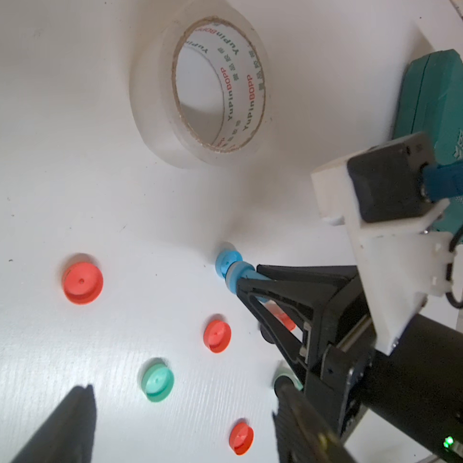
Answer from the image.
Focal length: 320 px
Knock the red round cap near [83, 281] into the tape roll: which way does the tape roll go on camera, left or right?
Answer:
right
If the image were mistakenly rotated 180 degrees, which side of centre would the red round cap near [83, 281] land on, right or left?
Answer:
right
